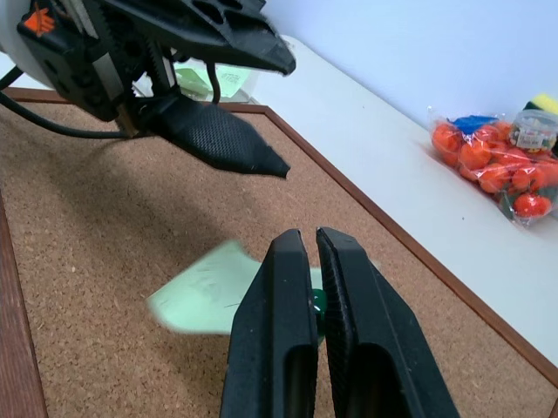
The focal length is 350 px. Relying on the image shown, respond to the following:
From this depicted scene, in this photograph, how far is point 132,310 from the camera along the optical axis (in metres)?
0.16

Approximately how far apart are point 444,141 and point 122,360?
52.7 cm

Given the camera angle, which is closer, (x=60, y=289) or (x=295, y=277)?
(x=295, y=277)

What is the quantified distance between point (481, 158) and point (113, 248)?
497mm

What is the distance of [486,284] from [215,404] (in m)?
0.27

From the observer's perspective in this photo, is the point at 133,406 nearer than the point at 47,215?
Yes

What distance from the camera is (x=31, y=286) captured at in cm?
15.0

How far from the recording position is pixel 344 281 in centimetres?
7.0

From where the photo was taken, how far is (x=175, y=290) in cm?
17.4

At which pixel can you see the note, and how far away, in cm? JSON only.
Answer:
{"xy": [205, 297], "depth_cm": 17.6}

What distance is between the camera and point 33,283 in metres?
0.15

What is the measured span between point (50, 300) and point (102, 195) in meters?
0.08

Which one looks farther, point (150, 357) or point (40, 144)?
point (40, 144)

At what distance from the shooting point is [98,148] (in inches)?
9.47

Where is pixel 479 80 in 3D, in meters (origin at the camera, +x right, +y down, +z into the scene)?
(0.366, -0.228, 0.600)

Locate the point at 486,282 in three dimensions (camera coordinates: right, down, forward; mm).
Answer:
(195, 67, 309)

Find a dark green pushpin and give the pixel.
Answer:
[315, 302]

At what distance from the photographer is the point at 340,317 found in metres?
0.07

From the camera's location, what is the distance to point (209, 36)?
111mm
